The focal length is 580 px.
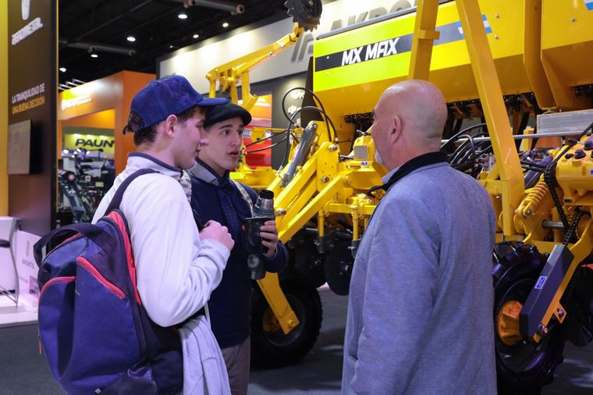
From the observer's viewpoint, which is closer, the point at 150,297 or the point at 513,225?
the point at 150,297

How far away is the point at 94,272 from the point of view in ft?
4.30

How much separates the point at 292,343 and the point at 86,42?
1795 centimetres

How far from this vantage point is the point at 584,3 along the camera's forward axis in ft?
11.9

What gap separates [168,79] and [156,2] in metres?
15.5

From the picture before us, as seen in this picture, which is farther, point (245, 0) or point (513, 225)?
point (245, 0)

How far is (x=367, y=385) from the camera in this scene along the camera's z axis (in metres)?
1.35

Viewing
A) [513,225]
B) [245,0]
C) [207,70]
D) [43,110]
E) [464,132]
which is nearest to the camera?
[513,225]

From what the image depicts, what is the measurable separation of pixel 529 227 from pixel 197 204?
1.87m

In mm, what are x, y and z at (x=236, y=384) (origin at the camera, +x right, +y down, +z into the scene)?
(-217, 679, 2113)

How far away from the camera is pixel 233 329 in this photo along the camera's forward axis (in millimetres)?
2051

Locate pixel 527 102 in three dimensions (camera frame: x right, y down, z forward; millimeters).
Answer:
(1738, -715, 4383)

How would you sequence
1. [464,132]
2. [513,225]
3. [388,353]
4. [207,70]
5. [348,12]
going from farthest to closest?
1. [207,70]
2. [348,12]
3. [464,132]
4. [513,225]
5. [388,353]

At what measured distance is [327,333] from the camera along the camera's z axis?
210 inches

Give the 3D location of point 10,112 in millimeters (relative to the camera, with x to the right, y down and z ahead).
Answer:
(-3341, -998, 6793)

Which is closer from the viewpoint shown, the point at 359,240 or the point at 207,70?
the point at 359,240

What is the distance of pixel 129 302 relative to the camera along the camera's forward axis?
1.33 meters

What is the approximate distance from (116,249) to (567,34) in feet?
11.0

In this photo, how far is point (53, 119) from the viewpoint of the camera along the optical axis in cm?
567

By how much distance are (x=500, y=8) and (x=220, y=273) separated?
360 centimetres

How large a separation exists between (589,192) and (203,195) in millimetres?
2140

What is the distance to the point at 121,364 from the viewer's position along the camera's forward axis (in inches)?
52.4

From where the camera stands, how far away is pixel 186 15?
1675 cm
